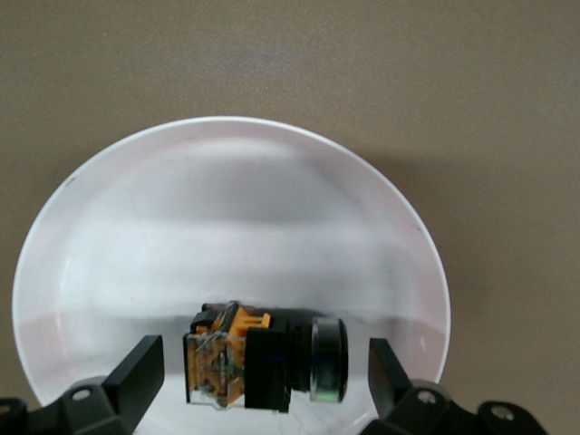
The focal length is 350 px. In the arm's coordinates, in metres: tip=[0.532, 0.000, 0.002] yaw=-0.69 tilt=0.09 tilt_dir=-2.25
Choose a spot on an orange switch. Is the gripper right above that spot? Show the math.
Orange switch: at (240, 358)
Going straight down, the gripper lands at: (269, 346)
Offset right in the image: about -0.010 m
Offset up in the image: about 0.009 m (measured in the arm's xy plane; from this camera angle, the point appears below the landing spot)
Image right, in the arm's axes = (cos(yaw), sin(yaw)) = (cos(-0.69), sin(-0.69)) = (0.771, -0.637)
Image up, in the arm's axes = (-sin(yaw), cos(yaw)) = (0.637, 0.771)
Move = offset right * image right + offset up * image up = -0.010 * (0.771, -0.637) + 0.009 * (0.637, 0.771) = (-0.002, 0.013) m
New position = tip + move = (0.532, 0.000) + (-0.002, 0.013) = (0.530, 0.013) m
Length of the move = sqrt((-0.002)^2 + 0.013^2) = 0.013 m
Lined up (within 0.02 m)? 0.013 < 0.02, so yes
